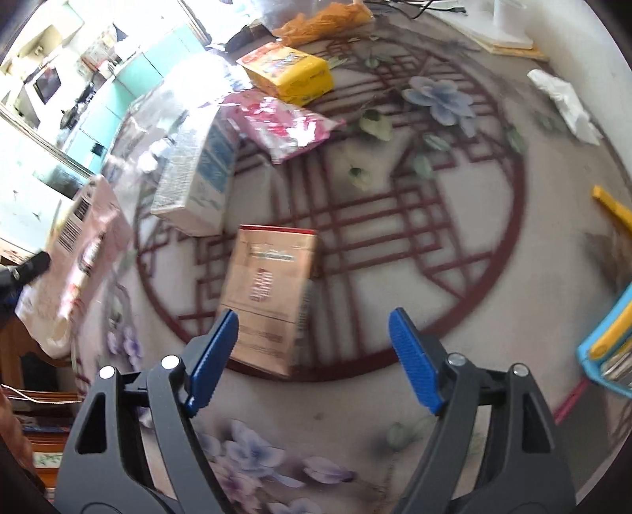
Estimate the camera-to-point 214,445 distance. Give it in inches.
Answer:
5.5 inches
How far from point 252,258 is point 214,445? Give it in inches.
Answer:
6.4 inches
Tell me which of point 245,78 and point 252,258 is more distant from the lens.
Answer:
point 245,78
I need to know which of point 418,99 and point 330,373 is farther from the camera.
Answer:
point 418,99
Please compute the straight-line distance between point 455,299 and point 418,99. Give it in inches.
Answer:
7.2 inches
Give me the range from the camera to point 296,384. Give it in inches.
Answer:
5.6 inches
